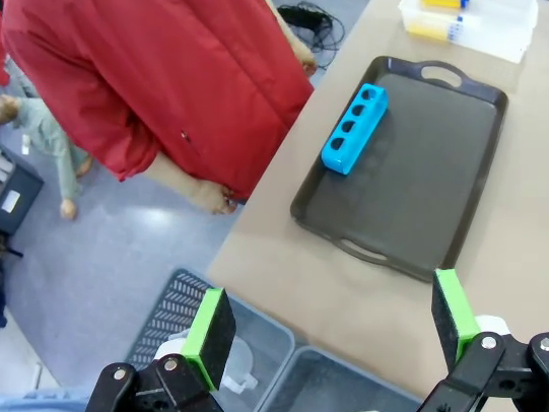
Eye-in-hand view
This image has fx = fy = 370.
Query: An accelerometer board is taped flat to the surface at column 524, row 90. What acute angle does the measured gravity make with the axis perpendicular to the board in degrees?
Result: 0
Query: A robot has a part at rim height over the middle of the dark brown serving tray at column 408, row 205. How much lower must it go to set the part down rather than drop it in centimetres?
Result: 2.3
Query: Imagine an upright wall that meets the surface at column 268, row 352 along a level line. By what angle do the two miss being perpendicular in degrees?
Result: 1
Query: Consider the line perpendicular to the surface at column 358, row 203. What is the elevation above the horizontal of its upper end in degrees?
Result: 89
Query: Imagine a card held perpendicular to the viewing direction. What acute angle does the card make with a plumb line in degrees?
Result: 62
